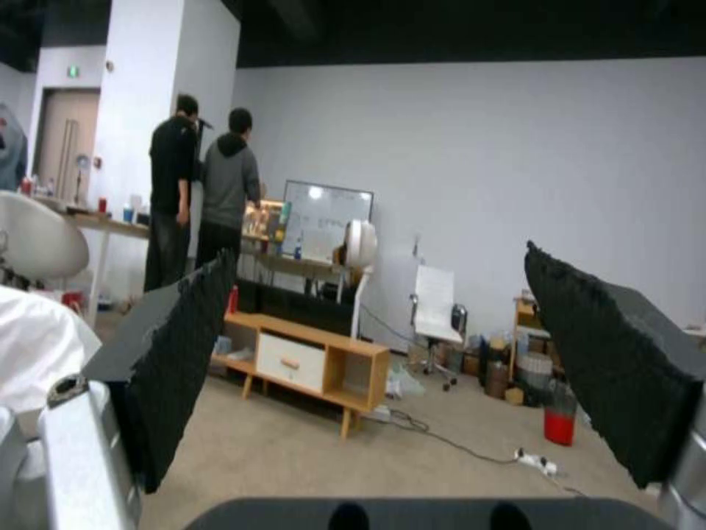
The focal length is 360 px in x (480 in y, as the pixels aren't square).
* **the surface at 389,78 depth value:** 4.99 m
* **lens-to-surface at 443,245 distance:** 4.65 m
* **extra depth of the surface at 543,114 over the surface at 198,472:** 2.90 m
* **estimated depth of the surface at 362,201:** 4.98 m
* **range to the surface at 172,182:** 2.73 m
